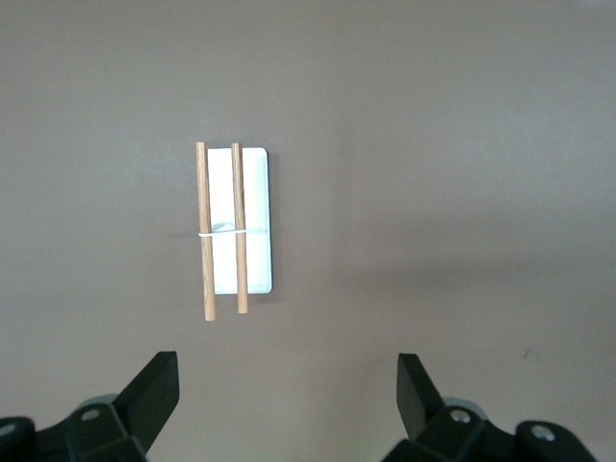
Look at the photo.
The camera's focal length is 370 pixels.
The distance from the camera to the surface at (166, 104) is 23.6 in.
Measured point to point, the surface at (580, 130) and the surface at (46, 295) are 37.0 in apart.
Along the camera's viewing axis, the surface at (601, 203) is 24.5 in out.
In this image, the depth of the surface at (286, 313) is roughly 25.3 in.
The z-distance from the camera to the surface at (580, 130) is 23.9 in.
